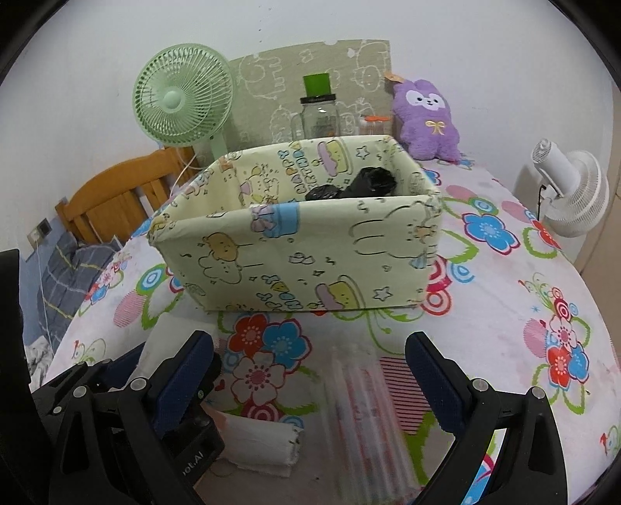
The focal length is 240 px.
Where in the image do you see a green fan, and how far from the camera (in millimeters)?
[183, 105], 306 millimeters

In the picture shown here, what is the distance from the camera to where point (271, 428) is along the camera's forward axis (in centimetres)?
11.6

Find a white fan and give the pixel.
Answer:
(575, 190)

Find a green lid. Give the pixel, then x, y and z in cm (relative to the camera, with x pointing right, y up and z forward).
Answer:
[317, 85], at (1.6, 34.3, 35.9)

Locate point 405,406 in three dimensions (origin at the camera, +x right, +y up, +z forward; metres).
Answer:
(0.062, -0.089, 0.124)

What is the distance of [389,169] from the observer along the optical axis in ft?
0.695

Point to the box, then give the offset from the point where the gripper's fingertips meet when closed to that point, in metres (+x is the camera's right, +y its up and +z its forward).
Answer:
(303, 253), offset (-0.004, 0.044, 0.016)

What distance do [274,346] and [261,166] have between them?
19.3 cm

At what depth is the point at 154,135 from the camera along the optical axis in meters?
0.354

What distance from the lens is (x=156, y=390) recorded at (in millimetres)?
60

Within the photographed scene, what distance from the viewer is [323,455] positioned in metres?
0.110

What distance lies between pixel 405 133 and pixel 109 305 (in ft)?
1.992

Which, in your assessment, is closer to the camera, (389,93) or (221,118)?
(221,118)

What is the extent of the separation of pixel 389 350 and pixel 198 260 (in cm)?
14.7

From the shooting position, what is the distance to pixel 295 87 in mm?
463

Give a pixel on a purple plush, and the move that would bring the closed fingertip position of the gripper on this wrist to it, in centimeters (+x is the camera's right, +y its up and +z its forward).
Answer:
(427, 121), offset (24.0, 33.1, 24.7)

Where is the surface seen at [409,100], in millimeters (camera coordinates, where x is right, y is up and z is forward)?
(215, 353, 387)

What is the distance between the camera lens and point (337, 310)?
0.187m

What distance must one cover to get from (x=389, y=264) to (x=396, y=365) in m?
0.070

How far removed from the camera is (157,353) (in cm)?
13.2

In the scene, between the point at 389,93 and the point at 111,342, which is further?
the point at 389,93

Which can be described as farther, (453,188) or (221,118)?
(221,118)
